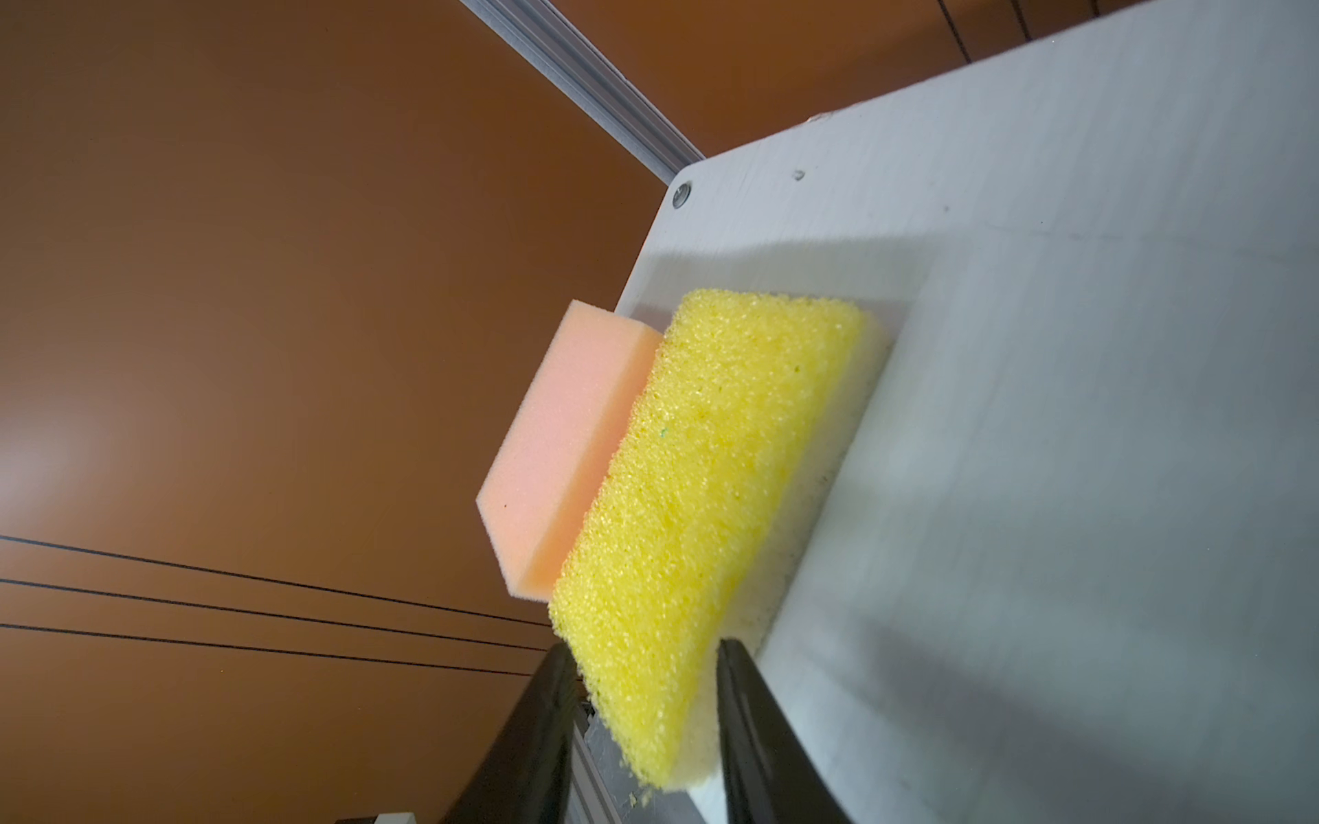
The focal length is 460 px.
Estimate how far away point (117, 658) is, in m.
0.446
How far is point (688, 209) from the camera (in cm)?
22.6
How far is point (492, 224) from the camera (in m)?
0.540
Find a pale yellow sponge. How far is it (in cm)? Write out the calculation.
Pixel: (680, 568)
Opposite edges: (611, 731), (793, 298)
Apparent size = √((793 - 611)² + (731 - 298)²) = 470 px
Physical size ≈ 11.7 cm
Distance from the camera = focal length × physical size / apparent size = 460 × 11.7 / 470 = 11.5 cm
